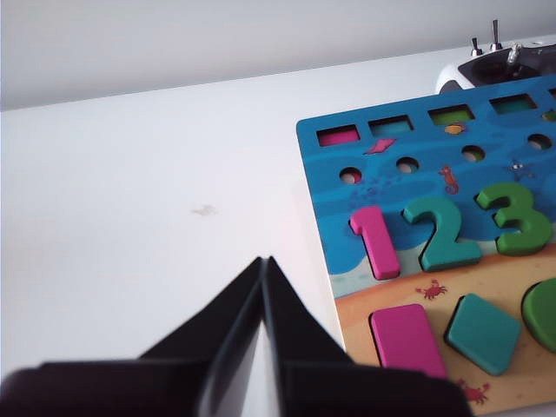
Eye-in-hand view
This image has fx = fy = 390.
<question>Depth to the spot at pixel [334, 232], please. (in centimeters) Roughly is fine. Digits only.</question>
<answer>19</answer>
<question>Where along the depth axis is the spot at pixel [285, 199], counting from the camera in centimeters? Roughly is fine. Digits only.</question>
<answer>28</answer>
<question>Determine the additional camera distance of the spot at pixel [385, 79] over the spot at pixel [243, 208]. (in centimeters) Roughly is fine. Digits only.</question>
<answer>16</answer>
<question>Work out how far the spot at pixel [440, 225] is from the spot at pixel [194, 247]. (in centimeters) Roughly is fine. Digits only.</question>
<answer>15</answer>
